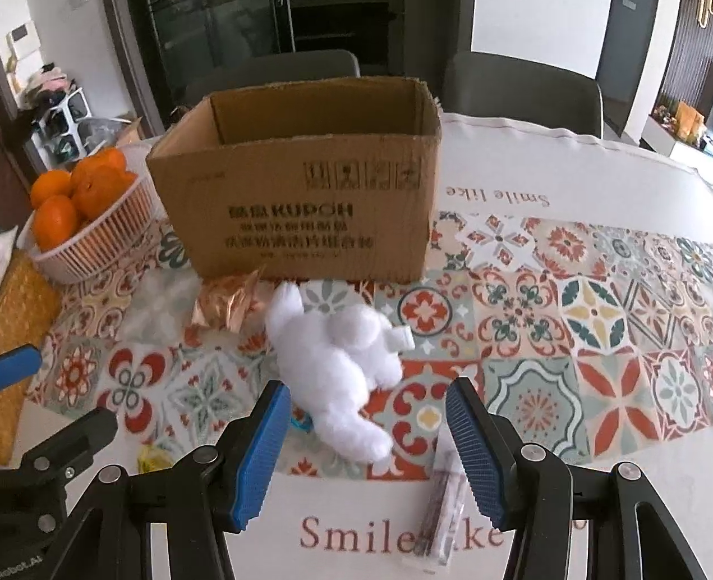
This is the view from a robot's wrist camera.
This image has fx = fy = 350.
[request] please estimate depth for the box at column 300, row 191
I need it in centimeters.
[reply] 24.7 cm
[request] Estimate how far from the lens the toy at column 334, row 359 is. I need it in centimeters.
[reply] 22.6 cm
[request] Figure out whether the wrapped brown bar at column 441, row 506 or the point at column 659, row 237 is nearer the camera.
[reply] the wrapped brown bar at column 441, row 506
[request] What's the camera's distance to the point at column 417, row 465, in centimeters?
[reply] 22.8 cm
[request] What's the camera's distance to the point at column 547, row 385, in centimeters?
[reply] 25.5 cm
[request] What is the direct line distance between the point at column 297, row 114 and the box at column 300, row 191, in centimeters?
[reply] 14.5 cm
